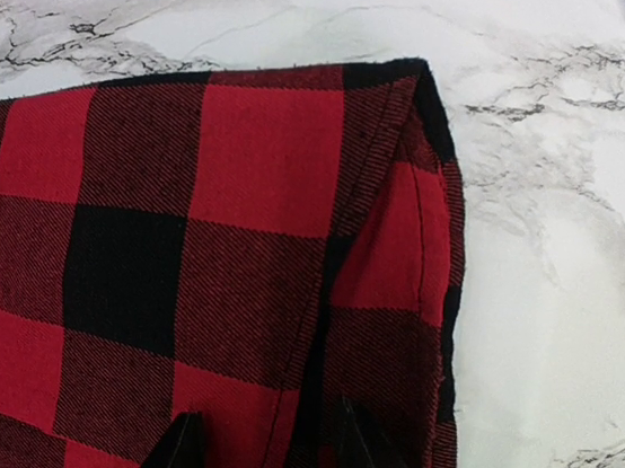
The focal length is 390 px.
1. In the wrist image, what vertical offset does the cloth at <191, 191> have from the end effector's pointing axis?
Roughly 0.052 m up.
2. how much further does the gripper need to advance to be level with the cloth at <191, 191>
The cloth at <191, 191> is 0.038 m ahead.
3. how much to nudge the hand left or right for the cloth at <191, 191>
Approximately 0.020 m to the left.
